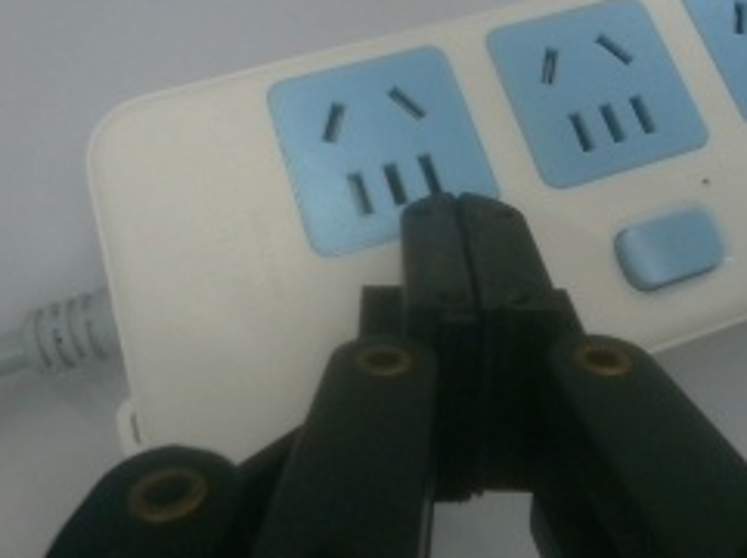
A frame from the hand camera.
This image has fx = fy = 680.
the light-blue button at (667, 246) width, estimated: 11 mm.
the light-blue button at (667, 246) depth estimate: 116 mm.
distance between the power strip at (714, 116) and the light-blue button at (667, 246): 29 mm.
